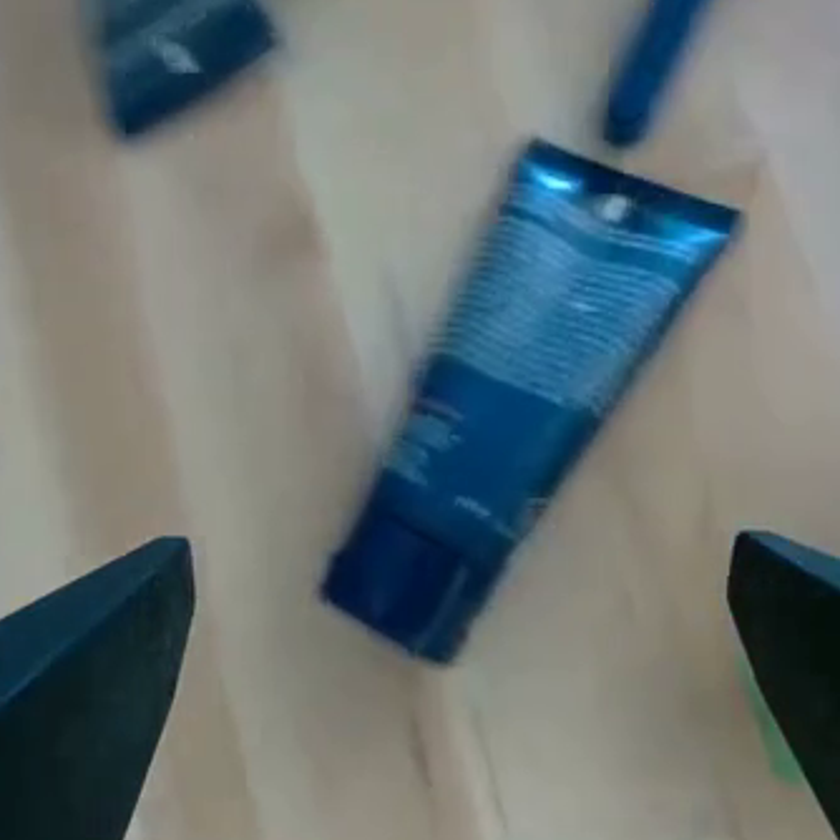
How far do the arm's fingertips sit from the dark blue printed plastic tube located at (599, 247) in cm? Return JSON.

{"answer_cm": 7.6}

